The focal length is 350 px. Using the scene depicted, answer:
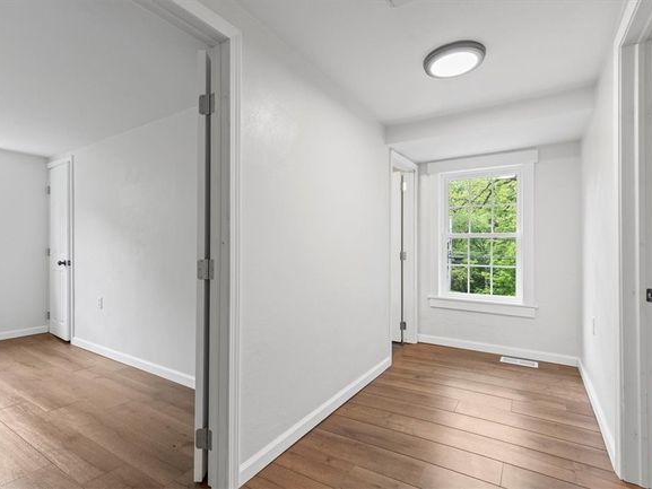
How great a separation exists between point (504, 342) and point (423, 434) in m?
2.05

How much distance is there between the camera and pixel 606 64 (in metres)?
2.13

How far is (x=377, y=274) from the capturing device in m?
3.25

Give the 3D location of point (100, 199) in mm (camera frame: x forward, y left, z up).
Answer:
(3821, 2464, 493)

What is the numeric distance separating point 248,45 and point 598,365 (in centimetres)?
297

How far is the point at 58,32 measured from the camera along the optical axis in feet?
6.26

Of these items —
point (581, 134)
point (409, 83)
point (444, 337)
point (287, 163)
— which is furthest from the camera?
point (444, 337)

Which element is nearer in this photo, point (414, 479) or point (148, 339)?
point (414, 479)

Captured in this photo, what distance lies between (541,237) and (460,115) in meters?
1.58

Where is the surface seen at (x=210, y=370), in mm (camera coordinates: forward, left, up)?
(1742, 574, -630)

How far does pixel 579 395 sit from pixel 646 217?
176cm

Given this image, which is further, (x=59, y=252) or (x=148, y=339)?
(x=59, y=252)

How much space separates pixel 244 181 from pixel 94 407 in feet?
7.15

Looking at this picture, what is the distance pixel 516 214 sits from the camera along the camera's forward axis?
377cm

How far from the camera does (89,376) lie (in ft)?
10.5

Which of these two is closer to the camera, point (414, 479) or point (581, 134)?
point (414, 479)

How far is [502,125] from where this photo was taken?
116 inches

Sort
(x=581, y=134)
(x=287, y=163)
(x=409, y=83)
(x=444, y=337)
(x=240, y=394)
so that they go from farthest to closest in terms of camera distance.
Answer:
1. (x=444, y=337)
2. (x=581, y=134)
3. (x=409, y=83)
4. (x=287, y=163)
5. (x=240, y=394)

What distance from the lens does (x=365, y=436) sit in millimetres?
2182

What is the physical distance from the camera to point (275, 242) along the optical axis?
1.99m

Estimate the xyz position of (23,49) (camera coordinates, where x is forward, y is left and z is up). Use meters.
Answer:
(2.07, 1.79, 1.15)

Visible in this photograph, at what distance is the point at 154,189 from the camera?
3.23 m

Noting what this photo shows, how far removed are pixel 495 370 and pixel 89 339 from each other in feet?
14.2
